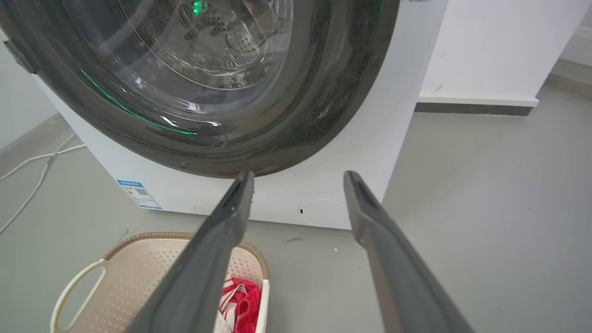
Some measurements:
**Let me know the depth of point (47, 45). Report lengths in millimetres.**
308mm

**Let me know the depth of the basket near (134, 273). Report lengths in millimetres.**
445mm

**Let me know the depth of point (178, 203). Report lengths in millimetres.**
604mm

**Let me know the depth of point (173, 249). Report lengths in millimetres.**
463mm

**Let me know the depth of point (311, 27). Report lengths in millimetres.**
244mm

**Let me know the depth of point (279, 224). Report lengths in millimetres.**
614mm

